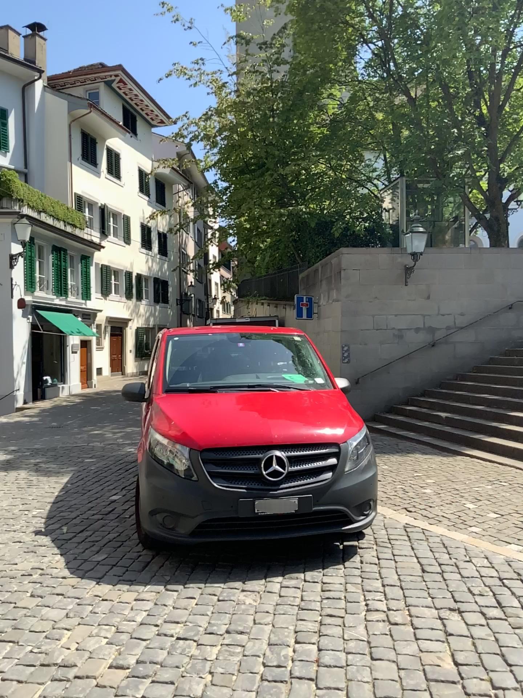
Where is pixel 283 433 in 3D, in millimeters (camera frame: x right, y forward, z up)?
(146, 4082, -609)

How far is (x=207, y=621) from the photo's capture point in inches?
129

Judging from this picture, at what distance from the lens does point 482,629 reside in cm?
317

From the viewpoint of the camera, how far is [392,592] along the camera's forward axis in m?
3.62

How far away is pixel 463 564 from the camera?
407cm

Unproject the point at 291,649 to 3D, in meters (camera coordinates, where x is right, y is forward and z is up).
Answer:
(0.15, 2.97, -1.55)

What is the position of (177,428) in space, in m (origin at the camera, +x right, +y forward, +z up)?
(-0.62, 4.23, -0.59)

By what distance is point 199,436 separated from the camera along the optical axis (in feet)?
13.5

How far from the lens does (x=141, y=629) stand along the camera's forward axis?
3.17 metres

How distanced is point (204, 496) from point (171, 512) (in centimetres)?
39

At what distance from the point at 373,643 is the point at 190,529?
67.6 inches

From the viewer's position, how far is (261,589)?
3766 mm

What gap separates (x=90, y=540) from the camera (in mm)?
4617

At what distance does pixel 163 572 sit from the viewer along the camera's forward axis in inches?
161
